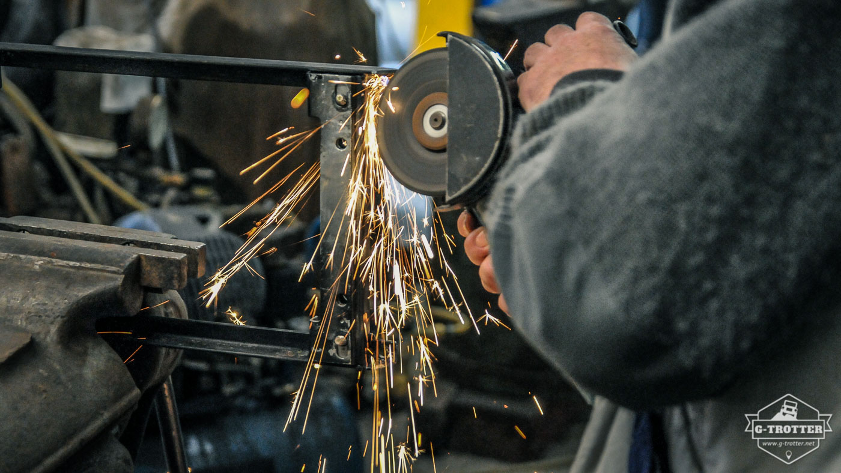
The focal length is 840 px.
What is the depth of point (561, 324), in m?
0.47
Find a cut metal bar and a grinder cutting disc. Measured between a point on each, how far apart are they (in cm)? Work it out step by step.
Cut metal bar: at (214, 337), depth ≈ 77.4 cm
Grinder cutting disc: at (417, 123), depth ≈ 69.5 cm
Offset in the image plane ≈ 26.2 cm
Depth offset = 77.4 − 69.5 = 7.9 cm
Distance = √(offset in the image plane² + depth offset²) = √(26.2² + 7.9²) = 27.4 cm
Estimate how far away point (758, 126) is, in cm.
43.4
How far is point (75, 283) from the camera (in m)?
0.73
